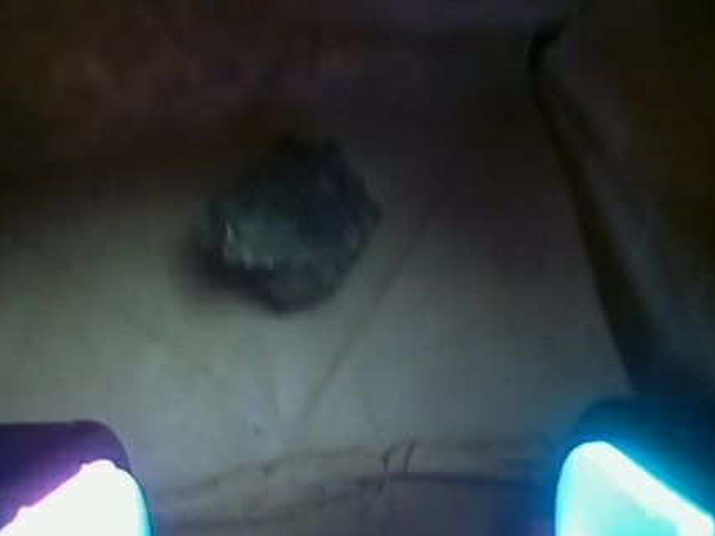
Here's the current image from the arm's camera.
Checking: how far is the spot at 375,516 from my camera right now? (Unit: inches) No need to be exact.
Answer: Approximately 5in
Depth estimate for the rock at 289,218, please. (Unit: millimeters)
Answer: Approximately 113mm
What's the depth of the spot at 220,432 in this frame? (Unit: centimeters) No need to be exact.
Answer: Approximately 12cm
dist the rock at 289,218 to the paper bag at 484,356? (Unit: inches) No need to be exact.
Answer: Approximately 2in
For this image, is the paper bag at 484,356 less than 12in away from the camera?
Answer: Yes
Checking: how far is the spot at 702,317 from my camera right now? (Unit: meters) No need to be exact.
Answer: Approximately 0.13m
